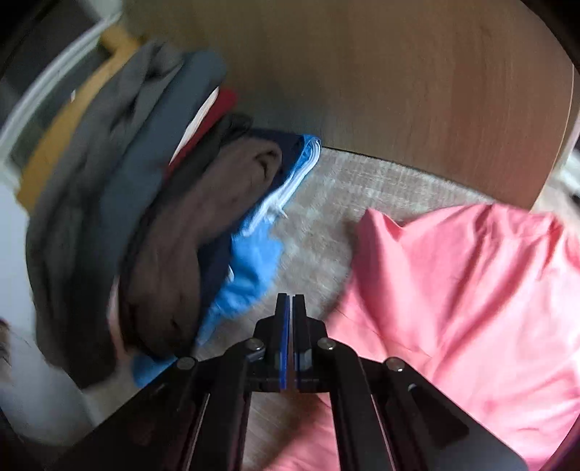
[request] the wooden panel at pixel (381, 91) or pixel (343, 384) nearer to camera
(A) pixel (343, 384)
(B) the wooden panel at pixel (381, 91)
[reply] A
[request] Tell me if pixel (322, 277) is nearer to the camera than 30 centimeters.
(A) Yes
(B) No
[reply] A
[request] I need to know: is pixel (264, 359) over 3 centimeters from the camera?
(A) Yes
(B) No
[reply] A
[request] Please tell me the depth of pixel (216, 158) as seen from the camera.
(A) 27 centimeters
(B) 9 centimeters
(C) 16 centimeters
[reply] C
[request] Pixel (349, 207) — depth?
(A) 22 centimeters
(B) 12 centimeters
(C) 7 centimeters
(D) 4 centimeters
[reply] A
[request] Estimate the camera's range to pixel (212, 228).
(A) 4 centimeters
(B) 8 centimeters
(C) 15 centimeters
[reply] C
